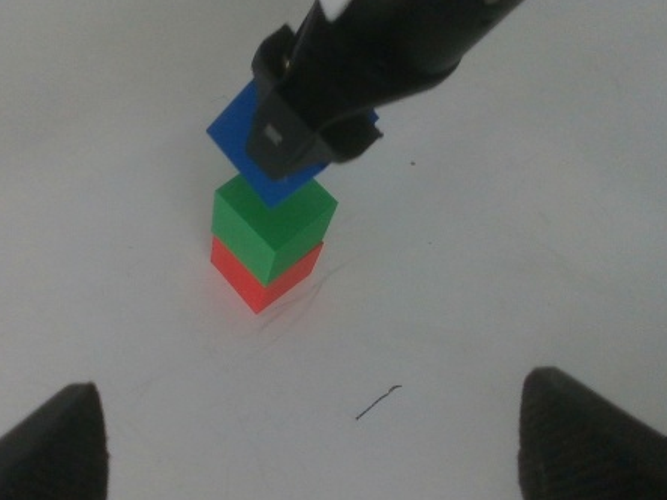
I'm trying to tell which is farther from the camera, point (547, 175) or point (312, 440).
point (547, 175)
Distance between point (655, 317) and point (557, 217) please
10.0cm
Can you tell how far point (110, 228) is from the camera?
47.6cm
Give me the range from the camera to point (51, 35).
55.2cm
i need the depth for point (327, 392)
44.3cm
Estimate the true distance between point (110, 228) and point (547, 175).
34.6cm
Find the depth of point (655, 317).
51.6cm
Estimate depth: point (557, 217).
54.5cm
